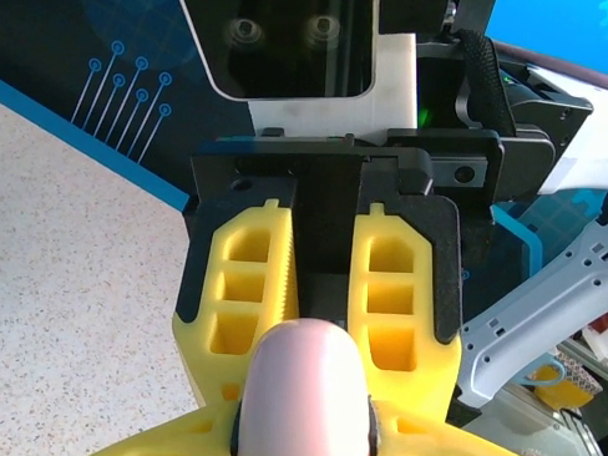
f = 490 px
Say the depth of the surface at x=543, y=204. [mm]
716 mm

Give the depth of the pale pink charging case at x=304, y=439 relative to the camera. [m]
0.064 m

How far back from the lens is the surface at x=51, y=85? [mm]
695 mm

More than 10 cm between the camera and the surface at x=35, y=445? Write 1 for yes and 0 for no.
1

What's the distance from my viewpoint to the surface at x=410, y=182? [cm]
13.2 cm

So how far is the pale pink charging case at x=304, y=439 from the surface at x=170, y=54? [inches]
26.8 in

